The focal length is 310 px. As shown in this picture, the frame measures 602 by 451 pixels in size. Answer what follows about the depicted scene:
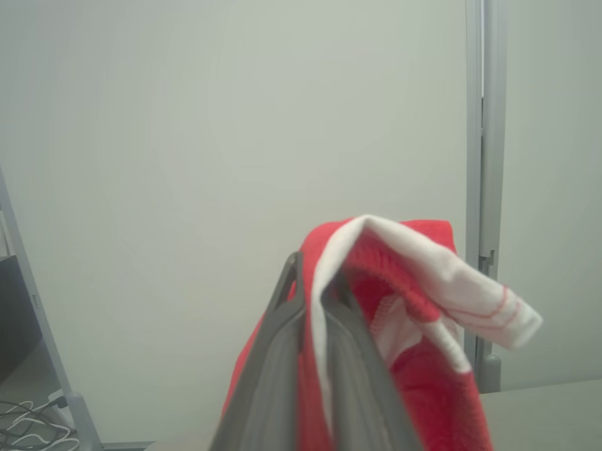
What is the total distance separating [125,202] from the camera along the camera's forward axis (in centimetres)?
63.0

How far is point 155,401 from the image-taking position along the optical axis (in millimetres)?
714

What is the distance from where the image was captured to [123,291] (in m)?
0.665

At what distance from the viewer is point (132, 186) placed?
62.4 cm

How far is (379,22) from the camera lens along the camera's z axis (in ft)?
1.838

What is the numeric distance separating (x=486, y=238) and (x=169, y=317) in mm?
705

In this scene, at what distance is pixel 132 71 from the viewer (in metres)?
0.586

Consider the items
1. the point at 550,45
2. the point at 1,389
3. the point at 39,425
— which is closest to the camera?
the point at 550,45

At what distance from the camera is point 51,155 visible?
61.7 cm

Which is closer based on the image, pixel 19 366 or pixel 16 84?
pixel 16 84

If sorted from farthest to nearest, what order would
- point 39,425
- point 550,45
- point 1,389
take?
point 1,389 → point 39,425 → point 550,45

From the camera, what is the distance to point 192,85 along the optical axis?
0.588 meters

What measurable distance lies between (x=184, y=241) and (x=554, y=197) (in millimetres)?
775

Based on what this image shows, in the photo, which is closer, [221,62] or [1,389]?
[221,62]

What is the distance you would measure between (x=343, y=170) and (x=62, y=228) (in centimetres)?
58.7

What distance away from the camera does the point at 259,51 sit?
0.575m

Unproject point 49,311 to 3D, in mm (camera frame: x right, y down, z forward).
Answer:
(-554, 189, 680)

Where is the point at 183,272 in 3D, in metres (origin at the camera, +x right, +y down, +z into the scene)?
(-0.246, 0.099, 0.654)

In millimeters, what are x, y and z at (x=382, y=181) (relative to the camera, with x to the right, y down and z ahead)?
(164, -88, 612)

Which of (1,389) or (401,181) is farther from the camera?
(1,389)

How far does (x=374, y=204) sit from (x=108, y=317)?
62.3 cm

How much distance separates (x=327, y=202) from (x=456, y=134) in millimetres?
285

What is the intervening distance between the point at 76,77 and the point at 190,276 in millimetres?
433
